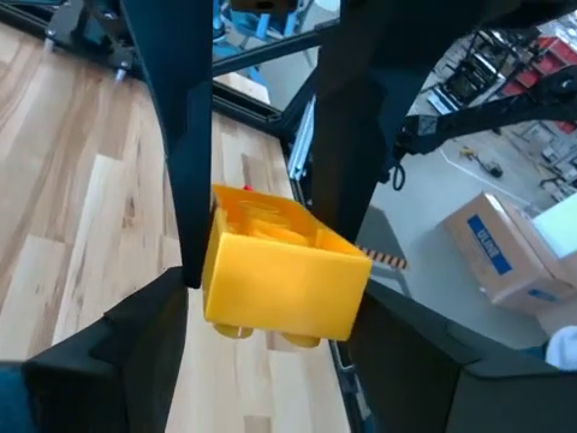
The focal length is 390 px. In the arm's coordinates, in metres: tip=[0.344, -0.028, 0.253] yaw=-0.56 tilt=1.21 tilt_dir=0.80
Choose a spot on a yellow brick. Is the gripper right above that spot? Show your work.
Yellow brick: pixel (281, 271)
Spot straight below the gripper: (270, 288)
Gap right in the image ≈ -0.013 m, after correcting for the viewing angle (in raw pixels, the point is right of the landing spot)
Gap up in the image ≈ -0.015 m, after correcting for the viewing angle (in raw pixels, the point is above the landing spot)
Image right, in the arm's axes = (cos(yaw), sin(yaw)) = (cos(-0.56), sin(-0.56)) = (0.847, -0.531)
Image up, in the arm's axes = (-sin(yaw), cos(yaw)) = (0.531, 0.847)
Move = gap right * image right + gap up * image up = -0.013 * (0.847, -0.531) + (-0.015) * (0.531, 0.847) = (-0.019, -0.006) m
New position = tip + move = (0.344, -0.028) + (-0.019, -0.006) = (0.325, -0.034) m
Distance to move = sqrt((-0.019)^2 + (-0.006)^2) = 0.01992 m
Lined up (within 0.02 m)? 0.01992 < 0.02, so yes
